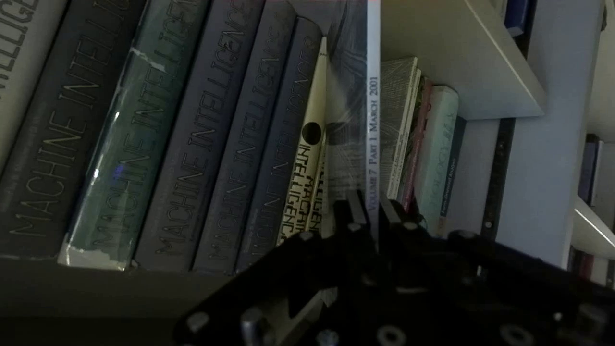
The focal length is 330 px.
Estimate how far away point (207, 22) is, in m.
0.255
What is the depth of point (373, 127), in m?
0.143
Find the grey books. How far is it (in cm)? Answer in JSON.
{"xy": [206, 144], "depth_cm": 25.7}
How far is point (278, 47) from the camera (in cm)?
30.0
